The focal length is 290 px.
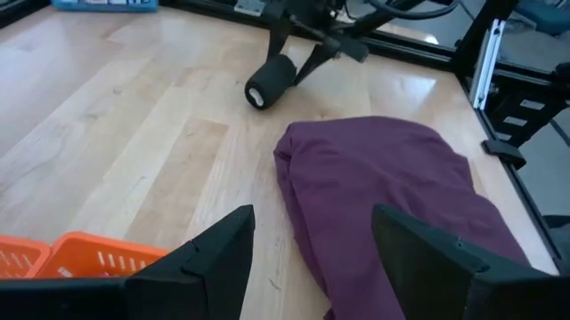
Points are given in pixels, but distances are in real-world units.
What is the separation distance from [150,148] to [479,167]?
16.30 inches

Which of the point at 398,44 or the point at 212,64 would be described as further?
the point at 398,44

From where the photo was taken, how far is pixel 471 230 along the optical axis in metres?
0.231

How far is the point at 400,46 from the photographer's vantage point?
1.831 feet

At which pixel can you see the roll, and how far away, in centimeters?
[270, 82], 35.9 centimeters

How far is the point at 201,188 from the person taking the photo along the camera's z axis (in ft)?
0.942

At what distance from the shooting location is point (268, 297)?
23.1 cm

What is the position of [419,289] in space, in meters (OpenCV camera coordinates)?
(0.035, 0.034, 0.076)

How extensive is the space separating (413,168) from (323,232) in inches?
4.17

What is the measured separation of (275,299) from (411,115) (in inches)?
13.41

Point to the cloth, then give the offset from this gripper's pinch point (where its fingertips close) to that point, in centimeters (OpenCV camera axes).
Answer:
(391, 196), offset (7.2, 0.7, 11.7)

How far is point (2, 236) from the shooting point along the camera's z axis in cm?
17.2

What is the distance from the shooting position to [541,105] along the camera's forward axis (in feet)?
1.897

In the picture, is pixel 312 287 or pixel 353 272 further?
pixel 312 287

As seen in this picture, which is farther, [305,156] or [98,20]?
[98,20]

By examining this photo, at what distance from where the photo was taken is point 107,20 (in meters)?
0.464

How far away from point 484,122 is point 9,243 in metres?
0.576

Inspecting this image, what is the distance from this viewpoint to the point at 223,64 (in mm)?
439

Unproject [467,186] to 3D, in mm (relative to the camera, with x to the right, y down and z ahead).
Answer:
(169, 22, 269)
